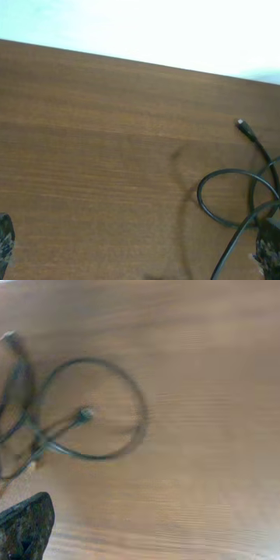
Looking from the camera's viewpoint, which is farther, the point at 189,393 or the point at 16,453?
the point at 16,453

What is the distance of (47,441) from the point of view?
394 millimetres

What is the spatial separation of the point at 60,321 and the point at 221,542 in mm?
395

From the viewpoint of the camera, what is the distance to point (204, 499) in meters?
0.304

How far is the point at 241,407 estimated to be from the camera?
0.304 m

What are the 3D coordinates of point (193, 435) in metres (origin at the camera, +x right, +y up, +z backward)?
(0.069, -0.020, -0.320)

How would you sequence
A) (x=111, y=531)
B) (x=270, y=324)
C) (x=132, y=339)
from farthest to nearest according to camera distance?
(x=132, y=339)
(x=111, y=531)
(x=270, y=324)

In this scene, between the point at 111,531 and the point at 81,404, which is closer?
the point at 111,531

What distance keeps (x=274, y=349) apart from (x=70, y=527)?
0.360m

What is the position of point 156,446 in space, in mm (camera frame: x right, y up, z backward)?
(23, -34, -335)

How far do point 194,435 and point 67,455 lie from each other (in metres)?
0.184

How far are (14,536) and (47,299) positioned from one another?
1.431 ft

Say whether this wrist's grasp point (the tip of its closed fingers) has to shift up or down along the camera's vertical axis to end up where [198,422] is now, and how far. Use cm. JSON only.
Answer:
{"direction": "up", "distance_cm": 3.1}

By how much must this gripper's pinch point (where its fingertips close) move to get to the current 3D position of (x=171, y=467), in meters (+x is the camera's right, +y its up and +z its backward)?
(0.027, -0.026, -0.231)

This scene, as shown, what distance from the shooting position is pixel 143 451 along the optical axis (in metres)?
0.340

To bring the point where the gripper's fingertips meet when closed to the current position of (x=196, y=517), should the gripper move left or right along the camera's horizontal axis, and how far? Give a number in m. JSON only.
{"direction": "right", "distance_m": 0.056}

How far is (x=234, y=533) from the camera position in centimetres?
28.7

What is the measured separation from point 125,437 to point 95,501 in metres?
0.095

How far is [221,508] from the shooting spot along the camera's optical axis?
0.296 metres

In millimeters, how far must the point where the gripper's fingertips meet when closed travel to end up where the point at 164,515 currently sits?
242

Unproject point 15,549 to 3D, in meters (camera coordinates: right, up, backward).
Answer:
(-0.038, -0.040, -0.083)

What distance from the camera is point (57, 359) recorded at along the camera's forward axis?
0.409 meters

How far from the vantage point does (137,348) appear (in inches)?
14.38

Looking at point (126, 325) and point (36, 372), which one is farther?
point (36, 372)

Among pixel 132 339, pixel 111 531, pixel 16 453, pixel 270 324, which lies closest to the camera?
pixel 270 324

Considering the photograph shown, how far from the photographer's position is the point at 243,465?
29.4cm

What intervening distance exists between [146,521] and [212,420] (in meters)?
0.155
